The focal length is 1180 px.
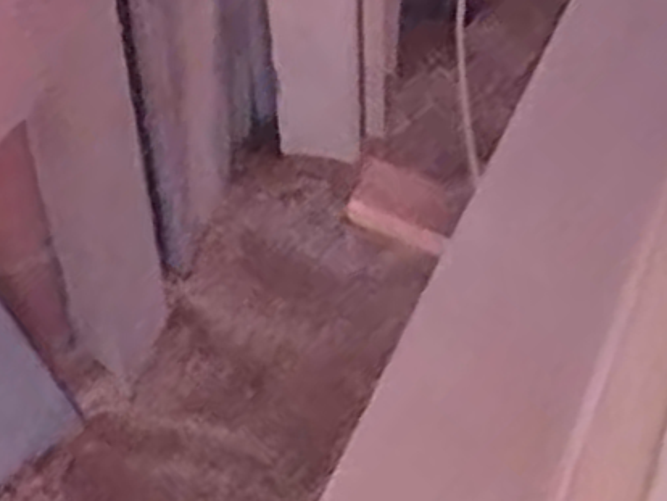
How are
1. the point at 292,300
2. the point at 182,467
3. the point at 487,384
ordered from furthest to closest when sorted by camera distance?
the point at 292,300
the point at 182,467
the point at 487,384

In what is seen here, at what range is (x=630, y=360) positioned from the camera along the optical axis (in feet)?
2.135

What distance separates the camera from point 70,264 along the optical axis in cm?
122.1

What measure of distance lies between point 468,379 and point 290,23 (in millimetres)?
872

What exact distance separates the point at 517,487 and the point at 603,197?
21.5cm

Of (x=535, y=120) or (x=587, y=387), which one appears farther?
(x=535, y=120)

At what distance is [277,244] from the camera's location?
1.520 metres

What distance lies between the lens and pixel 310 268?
1.517 meters

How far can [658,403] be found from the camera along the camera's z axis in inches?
25.11

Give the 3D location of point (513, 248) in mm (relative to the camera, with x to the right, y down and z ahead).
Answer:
(103, -1, 686)

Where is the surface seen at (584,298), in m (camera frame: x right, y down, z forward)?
(0.140, 0.026, 0.670)

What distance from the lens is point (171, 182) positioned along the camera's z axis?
1305mm

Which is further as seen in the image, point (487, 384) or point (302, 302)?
point (302, 302)

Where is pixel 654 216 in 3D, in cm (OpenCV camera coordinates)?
(19.1, -2.1, 70.7)

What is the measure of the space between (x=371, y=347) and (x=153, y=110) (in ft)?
1.538

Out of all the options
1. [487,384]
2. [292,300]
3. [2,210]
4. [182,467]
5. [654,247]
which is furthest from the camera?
[292,300]

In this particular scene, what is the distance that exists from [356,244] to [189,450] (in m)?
0.355

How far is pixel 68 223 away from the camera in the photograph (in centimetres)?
119.2

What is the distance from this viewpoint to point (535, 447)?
59.2 centimetres

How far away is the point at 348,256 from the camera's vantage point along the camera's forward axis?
1.525 metres

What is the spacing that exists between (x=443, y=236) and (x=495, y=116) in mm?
842

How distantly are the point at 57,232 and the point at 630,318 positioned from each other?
2.258 ft

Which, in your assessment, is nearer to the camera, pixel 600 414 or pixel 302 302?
pixel 600 414
